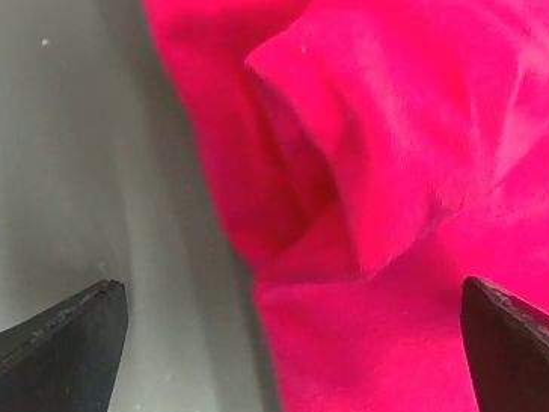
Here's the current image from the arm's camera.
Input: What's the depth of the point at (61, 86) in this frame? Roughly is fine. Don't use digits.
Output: One hundred thirty-six millimetres.
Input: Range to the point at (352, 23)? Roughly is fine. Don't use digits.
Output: Ninety-nine millimetres.
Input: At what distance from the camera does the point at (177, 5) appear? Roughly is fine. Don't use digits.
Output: One hundred twenty-three millimetres.
